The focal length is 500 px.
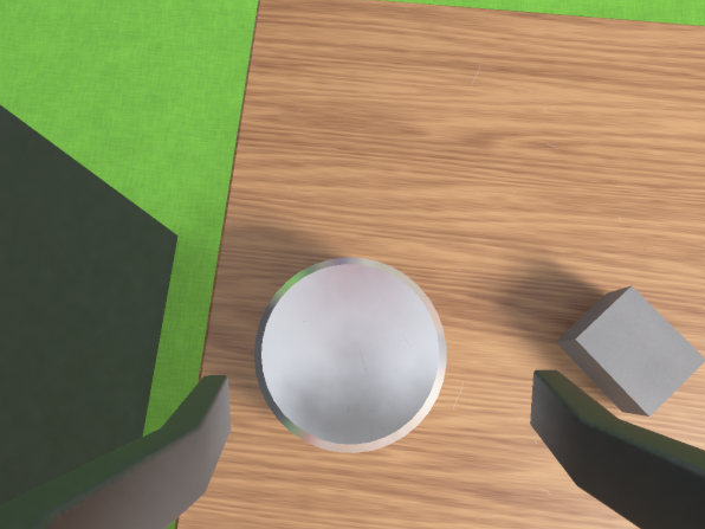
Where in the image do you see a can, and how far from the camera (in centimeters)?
(350, 355), 21.7 centimeters

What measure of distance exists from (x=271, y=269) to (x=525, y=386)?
0.461 feet

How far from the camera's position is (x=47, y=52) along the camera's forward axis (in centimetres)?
109.0

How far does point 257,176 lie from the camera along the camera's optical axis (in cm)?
27.1

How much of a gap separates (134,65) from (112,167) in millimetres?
235

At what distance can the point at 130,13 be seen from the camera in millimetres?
1108

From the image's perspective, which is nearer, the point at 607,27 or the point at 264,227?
the point at 264,227

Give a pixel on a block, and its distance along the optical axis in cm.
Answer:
[631,352], 22.7 cm

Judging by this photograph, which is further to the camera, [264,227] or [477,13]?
[477,13]

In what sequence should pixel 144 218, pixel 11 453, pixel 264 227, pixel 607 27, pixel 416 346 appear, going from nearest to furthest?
pixel 416 346 < pixel 264 227 < pixel 607 27 < pixel 11 453 < pixel 144 218

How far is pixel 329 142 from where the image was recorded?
10.80 inches

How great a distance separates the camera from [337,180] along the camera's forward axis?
0.270m

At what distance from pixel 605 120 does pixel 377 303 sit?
16.9 cm

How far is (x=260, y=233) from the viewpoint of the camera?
26.4cm

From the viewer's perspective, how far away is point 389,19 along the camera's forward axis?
289mm

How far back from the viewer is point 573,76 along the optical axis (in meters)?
0.281

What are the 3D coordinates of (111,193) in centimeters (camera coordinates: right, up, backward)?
(-35.4, 10.4, -73.4)

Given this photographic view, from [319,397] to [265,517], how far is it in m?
0.072

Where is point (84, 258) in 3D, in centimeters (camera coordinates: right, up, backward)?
(-36.5, 0.8, -68.0)
